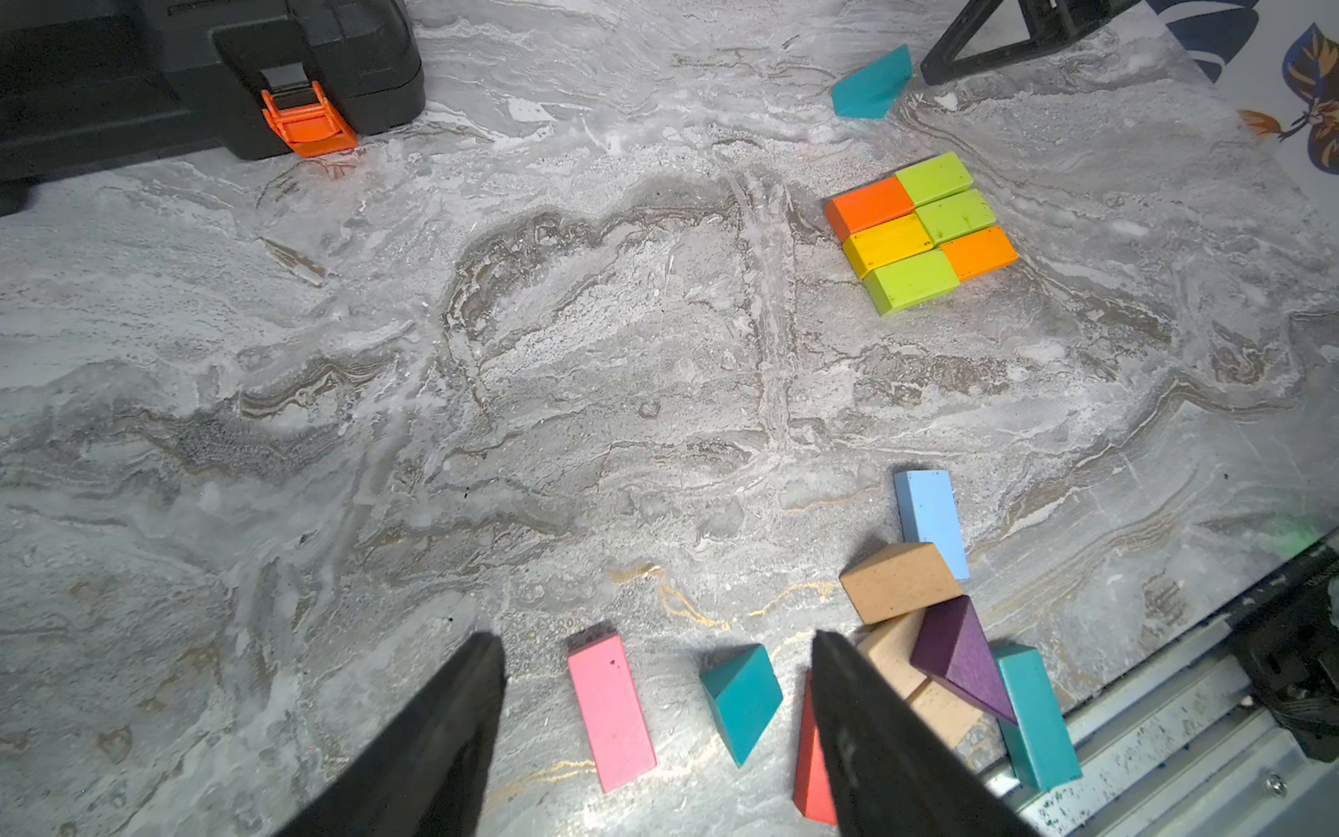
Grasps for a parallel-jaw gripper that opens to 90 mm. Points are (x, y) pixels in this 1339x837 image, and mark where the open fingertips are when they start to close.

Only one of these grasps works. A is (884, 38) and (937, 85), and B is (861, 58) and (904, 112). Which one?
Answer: B

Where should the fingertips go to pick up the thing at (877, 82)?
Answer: [[860, 59], [903, 111]]

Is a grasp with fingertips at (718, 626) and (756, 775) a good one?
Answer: Yes

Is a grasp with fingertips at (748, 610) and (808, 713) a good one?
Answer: No

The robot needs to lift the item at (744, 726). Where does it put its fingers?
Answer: [[720, 641], [767, 748]]

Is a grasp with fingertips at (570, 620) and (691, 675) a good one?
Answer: No

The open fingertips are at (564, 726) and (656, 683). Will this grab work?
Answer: Yes

